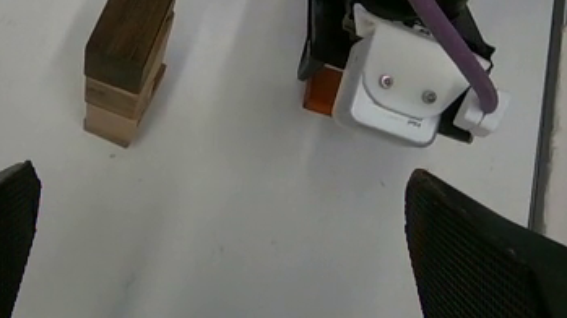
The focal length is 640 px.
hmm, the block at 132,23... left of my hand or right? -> left
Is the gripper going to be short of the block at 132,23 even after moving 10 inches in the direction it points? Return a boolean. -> False
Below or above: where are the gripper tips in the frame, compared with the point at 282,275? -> Above
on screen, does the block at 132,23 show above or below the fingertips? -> Above
